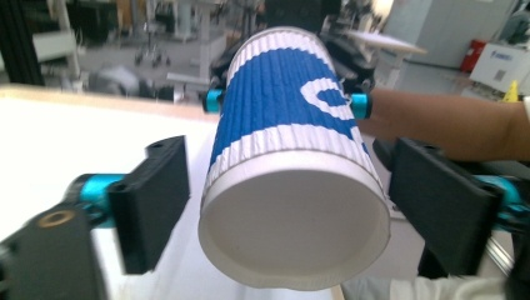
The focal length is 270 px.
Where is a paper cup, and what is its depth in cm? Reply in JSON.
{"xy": [293, 223], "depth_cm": 8.1}
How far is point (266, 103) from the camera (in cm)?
9.3
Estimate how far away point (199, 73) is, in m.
2.981
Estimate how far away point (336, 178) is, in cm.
7.1
